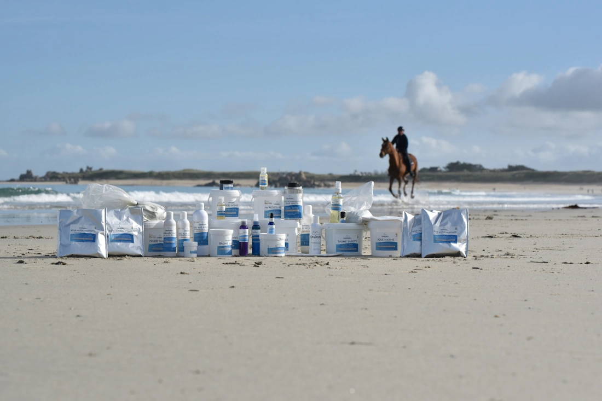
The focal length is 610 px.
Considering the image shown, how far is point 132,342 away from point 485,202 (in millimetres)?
23388

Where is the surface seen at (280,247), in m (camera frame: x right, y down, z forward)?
(-0.21, 0.47, 6.18)

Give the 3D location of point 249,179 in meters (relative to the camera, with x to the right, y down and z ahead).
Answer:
(-6.64, -2.74, 78.44)

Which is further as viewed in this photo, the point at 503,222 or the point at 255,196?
the point at 503,222

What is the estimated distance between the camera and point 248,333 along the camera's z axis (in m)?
2.90

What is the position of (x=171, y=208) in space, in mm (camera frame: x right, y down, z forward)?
(-3945, 234, 18609)

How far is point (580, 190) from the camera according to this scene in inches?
1978

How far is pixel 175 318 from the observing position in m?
3.22

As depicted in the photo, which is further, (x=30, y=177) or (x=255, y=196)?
(x=30, y=177)

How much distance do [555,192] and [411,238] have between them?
4316 centimetres

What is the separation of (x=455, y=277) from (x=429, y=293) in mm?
831

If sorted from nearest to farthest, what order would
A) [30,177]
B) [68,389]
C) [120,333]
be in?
1. [68,389]
2. [120,333]
3. [30,177]

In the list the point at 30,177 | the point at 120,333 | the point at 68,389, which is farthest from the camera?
the point at 30,177

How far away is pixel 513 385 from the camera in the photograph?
2234 millimetres

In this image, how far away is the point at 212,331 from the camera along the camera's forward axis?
2939 mm

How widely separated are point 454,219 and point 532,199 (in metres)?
25.2

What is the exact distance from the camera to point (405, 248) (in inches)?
245

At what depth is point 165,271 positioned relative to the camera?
5.07 metres

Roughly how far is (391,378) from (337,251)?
410 cm

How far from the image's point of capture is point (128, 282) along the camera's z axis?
4.44 metres

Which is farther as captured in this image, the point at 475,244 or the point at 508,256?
the point at 475,244

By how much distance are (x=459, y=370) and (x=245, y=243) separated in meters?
4.05

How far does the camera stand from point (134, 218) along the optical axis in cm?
604
